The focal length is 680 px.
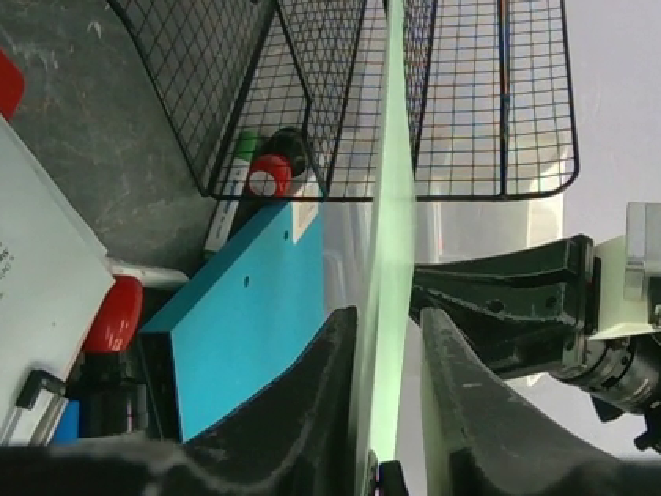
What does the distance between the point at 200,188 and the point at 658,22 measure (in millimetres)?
732

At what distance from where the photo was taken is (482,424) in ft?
0.272

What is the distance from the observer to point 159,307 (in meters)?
0.432

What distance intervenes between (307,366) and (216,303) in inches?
13.29

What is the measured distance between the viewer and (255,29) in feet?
1.896

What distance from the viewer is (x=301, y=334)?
63.0cm

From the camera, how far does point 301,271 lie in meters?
0.613

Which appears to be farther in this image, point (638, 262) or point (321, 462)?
point (638, 262)

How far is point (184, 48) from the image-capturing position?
18.15 inches

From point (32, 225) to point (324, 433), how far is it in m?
0.217

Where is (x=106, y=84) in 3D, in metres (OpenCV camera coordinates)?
(-0.119, -0.088, 0.377)

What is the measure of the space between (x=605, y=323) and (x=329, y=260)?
0.367 metres

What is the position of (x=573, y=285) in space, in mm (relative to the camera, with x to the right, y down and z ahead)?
(138, 21, 373)

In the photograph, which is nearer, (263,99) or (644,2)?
(263,99)

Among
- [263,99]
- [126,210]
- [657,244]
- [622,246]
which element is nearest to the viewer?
[657,244]

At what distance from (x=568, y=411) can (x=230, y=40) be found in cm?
63.3

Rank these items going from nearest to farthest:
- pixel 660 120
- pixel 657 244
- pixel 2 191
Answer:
pixel 2 191, pixel 657 244, pixel 660 120

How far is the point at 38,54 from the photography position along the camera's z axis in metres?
0.327

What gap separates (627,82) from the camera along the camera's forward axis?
2.921 feet

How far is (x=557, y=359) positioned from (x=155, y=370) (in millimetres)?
229

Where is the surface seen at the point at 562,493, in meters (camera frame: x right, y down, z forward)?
(0.013, 0.014, 0.038)

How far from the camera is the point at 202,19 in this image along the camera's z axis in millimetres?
483
